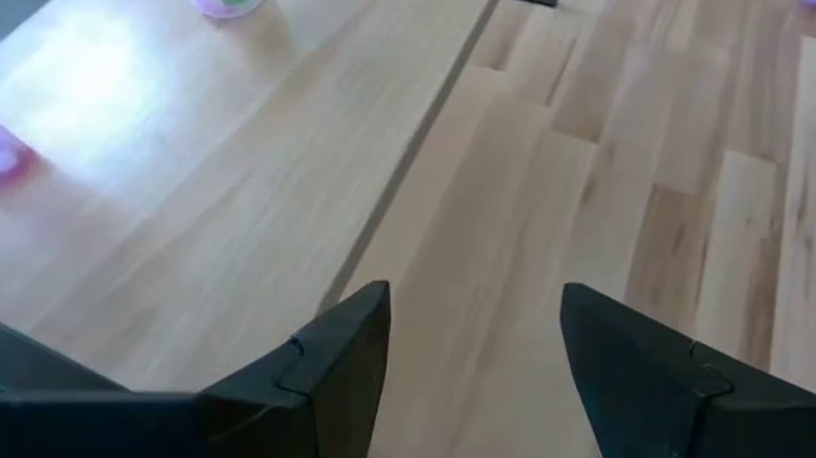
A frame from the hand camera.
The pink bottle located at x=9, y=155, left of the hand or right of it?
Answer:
left
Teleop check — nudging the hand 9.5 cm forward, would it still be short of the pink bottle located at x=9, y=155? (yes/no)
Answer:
no
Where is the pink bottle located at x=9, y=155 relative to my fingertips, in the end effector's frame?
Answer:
left by 17.5 cm, up by 2.1 cm, forward by 7.4 cm
